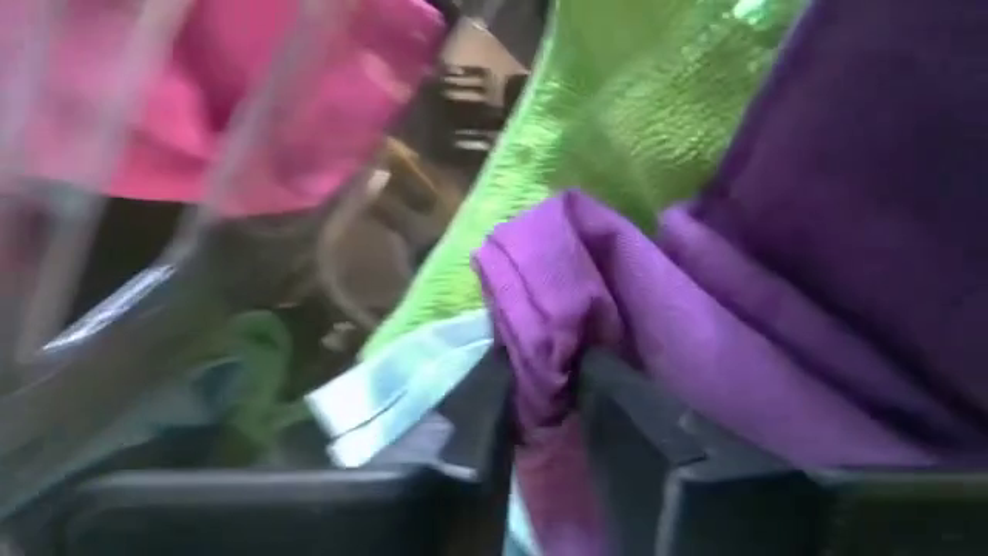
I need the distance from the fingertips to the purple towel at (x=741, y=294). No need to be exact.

2 inches

